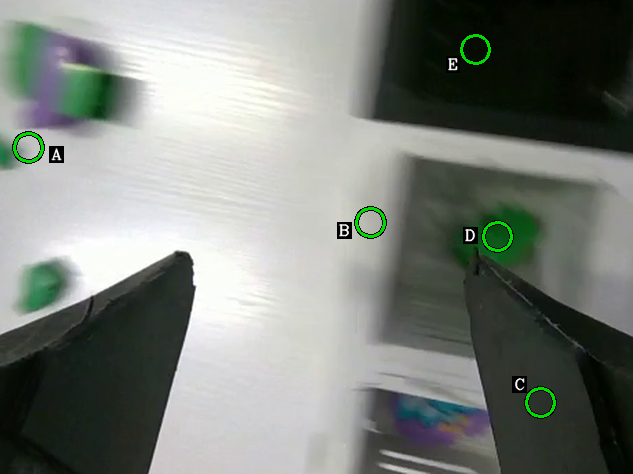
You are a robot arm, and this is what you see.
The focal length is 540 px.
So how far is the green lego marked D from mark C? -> roughly 214 mm
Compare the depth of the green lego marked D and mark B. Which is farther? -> The green lego marked D is further.
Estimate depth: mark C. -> I'd say 90 mm.
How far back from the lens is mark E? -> Depth: 287 mm.
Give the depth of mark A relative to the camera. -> Somewhere near 376 mm.
